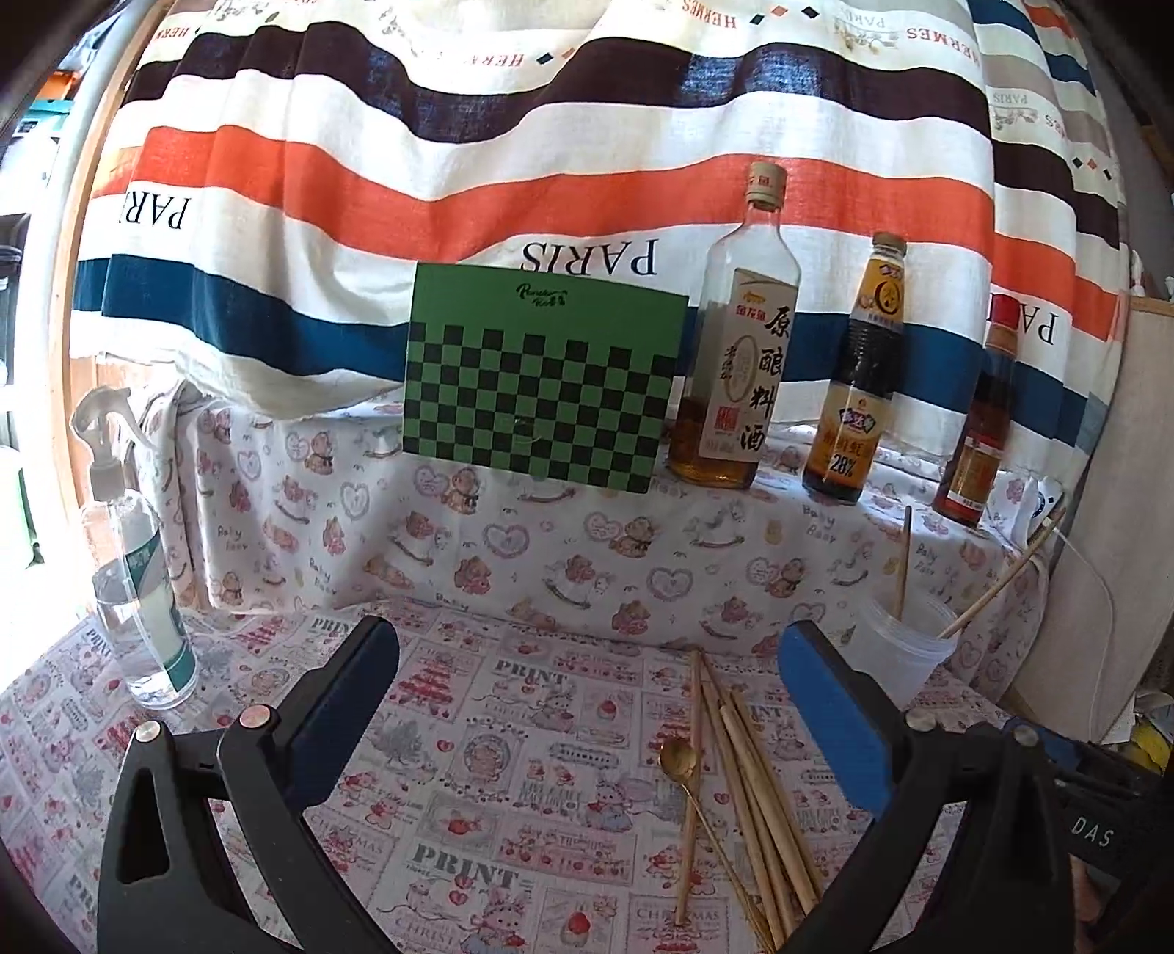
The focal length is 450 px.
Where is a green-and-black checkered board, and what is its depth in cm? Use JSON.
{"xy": [483, 389], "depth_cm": 27.9}
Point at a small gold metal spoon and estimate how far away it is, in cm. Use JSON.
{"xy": [679, 756], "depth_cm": 24.1}
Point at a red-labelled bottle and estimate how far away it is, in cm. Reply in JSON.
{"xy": [968, 478], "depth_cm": 34.3}
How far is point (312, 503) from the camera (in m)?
0.35
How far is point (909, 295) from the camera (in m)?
0.29
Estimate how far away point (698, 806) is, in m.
0.21
